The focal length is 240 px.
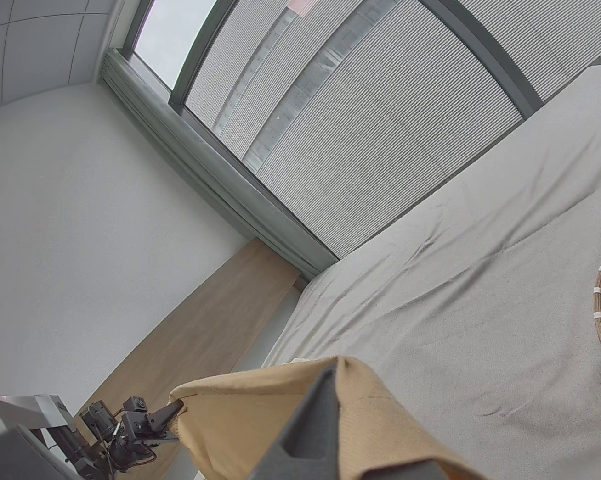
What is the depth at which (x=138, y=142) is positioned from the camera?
1561mm

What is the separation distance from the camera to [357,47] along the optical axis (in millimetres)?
956

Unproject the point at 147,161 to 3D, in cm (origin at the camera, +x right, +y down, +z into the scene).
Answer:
(-109.0, -53.9, 152.3)

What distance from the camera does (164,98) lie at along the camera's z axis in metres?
1.52

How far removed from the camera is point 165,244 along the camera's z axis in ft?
4.27

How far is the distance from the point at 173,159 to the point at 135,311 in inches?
41.17

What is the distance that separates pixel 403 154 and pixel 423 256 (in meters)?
0.68

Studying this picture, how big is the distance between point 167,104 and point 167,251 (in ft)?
3.24

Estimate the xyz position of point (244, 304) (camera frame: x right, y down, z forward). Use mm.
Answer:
(-311, 348, 1278)

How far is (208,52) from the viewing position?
1292 mm

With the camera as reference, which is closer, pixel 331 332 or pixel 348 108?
pixel 331 332

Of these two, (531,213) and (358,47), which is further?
(358,47)

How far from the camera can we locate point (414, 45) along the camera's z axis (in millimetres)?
835

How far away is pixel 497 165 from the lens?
0.62 metres

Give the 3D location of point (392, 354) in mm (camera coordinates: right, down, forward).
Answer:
(189, 245, 451)

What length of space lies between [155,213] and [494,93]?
6.329ft

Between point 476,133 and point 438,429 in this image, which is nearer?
point 438,429

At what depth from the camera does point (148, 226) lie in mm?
1301

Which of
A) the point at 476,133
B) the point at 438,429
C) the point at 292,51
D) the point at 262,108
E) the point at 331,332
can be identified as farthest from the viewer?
the point at 262,108

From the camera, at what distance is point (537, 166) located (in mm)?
422

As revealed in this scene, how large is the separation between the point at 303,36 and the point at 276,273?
4.503ft

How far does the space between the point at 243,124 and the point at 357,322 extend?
1362 mm

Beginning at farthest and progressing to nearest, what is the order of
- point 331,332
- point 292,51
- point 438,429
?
point 292,51, point 331,332, point 438,429
